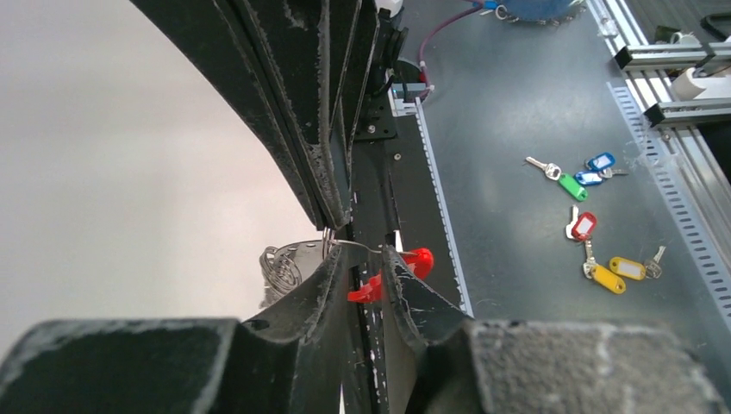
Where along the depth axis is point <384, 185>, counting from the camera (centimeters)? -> Around 49.7 centimeters
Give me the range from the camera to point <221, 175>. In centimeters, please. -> Around 48.1 centimeters
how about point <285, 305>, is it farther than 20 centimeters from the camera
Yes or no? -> No
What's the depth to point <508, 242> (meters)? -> Around 0.482 meters
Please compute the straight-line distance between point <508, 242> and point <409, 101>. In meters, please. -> Around 0.250 meters
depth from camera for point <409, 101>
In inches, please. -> Around 21.9 inches
